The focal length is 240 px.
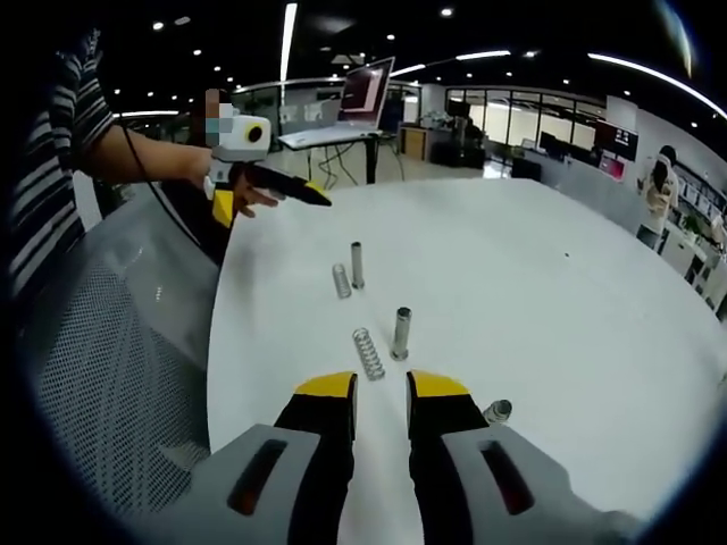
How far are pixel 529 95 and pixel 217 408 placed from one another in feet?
20.73

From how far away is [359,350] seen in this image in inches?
8.65

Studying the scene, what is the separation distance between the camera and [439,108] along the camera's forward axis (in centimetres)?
497.4

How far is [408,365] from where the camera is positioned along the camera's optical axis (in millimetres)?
206

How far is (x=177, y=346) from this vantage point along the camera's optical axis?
0.642ft

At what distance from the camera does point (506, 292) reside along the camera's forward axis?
286mm

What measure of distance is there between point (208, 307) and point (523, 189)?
100.6 cm

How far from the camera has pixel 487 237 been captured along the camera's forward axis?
41.5cm

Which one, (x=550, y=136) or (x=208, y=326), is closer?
(x=208, y=326)

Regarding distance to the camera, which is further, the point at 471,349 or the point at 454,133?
the point at 454,133

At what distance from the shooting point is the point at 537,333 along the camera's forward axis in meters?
0.23

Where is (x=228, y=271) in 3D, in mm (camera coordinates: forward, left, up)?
(326, 223, -3)

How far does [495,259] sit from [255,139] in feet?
1.29

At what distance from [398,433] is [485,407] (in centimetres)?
7.7

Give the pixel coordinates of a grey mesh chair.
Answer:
(115, 342)

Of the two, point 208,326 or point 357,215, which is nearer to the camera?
point 208,326

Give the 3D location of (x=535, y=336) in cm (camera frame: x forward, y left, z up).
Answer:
(22.1, -18.4, -7.6)

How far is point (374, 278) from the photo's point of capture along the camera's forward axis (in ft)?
1.03
